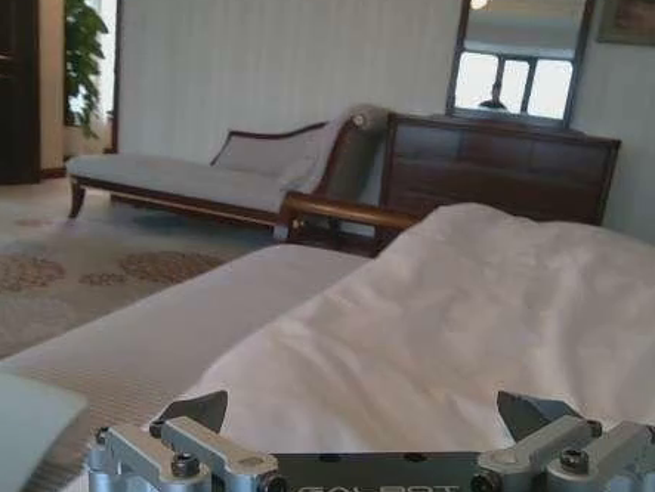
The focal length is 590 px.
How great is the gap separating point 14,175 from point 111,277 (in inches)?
91.26

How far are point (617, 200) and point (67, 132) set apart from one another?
13.708 ft

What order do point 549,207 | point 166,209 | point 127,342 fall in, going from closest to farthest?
point 127,342 < point 549,207 < point 166,209

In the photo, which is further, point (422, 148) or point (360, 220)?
point (422, 148)

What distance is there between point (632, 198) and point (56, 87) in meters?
4.13

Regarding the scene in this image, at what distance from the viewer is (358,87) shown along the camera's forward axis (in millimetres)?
3598

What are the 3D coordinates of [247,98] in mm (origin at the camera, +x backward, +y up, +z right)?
(-3830, 956, -517)

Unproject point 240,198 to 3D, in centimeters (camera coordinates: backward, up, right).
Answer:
(-315.2, 25.1, -46.7)

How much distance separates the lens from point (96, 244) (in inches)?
120.13

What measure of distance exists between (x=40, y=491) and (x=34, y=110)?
443.7 centimetres

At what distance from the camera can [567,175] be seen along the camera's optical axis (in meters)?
2.88

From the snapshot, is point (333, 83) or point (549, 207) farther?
point (333, 83)

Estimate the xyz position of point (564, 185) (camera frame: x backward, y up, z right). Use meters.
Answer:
(-2.890, 0.298, 1.170)

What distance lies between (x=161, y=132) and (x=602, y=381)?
3.89 metres

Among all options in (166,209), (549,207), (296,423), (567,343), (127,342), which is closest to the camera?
(296,423)

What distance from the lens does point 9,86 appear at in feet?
13.75

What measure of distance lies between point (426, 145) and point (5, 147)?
3.09 meters

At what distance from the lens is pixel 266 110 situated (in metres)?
3.80

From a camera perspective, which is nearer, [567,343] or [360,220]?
[567,343]

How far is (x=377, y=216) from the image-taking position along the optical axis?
174.1 centimetres

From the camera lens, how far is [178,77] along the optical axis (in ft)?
12.98

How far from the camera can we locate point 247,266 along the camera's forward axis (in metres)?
1.46

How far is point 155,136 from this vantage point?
160.67 inches
